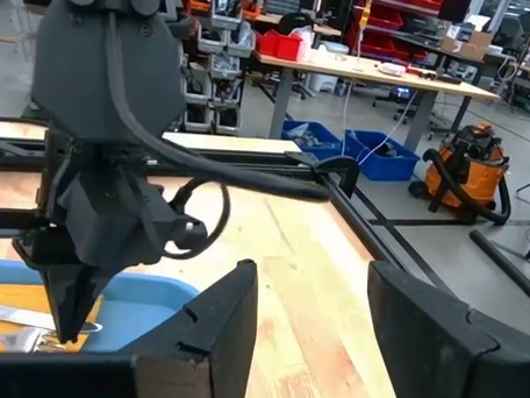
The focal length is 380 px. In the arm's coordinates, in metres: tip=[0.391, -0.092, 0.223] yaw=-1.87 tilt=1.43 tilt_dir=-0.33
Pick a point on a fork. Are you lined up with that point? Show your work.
Fork: pixel (18, 339)
Spot straight below the gripper: below the image
Offset right in the image: about -0.188 m
Offset up in the image: about 0.132 m
Image right, in the arm's axes = (cos(yaw), sin(yaw)) = (cos(-1.87), sin(-1.87)) = (-0.295, -0.956)
Image up, in the arm's axes = (-sin(yaw), cos(yaw)) = (0.956, -0.295)
Move = offset right * image right + offset up * image up = -0.188 * (-0.295, -0.956) + 0.132 * (0.956, -0.295) = (0.182, 0.141) m
Goal = tip + move = (0.391, -0.092) + (0.182, 0.141) = (0.573, 0.049) m
Length of the move = sqrt(0.182^2 + 0.141^2) = 0.230 m
Lined up (within 0.02 m)? 0.230 >= 0.02, so no
